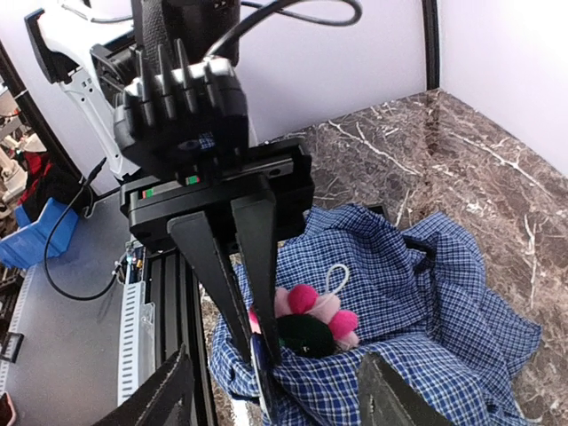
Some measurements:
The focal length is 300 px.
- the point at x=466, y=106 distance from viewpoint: 62.4 cm
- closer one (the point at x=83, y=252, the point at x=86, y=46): the point at x=86, y=46
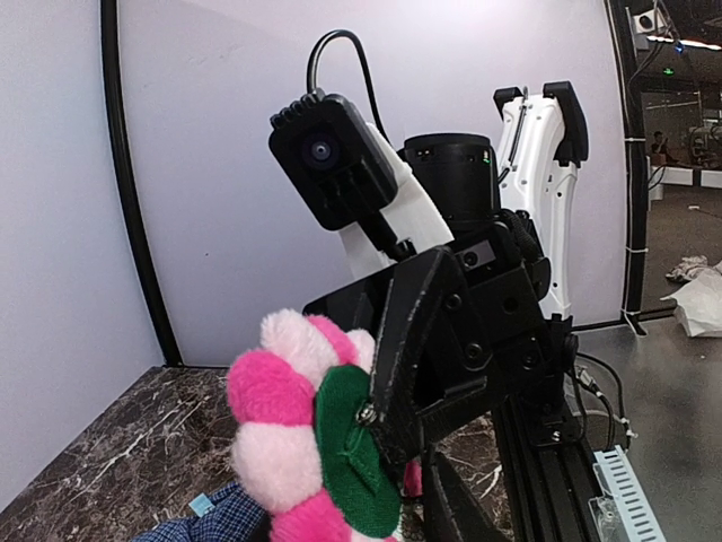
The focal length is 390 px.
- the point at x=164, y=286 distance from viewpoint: 81.4 cm
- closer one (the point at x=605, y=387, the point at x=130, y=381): the point at x=605, y=387
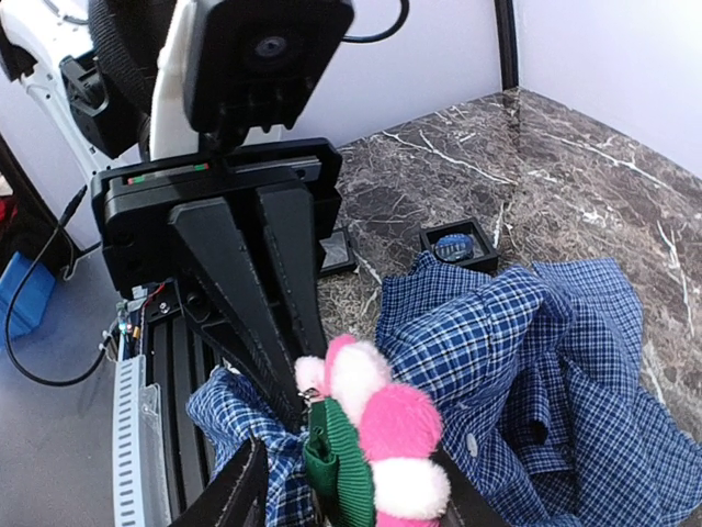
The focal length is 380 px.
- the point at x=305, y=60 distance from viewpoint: 8.5 cm
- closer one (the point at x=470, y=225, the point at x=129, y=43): the point at x=129, y=43
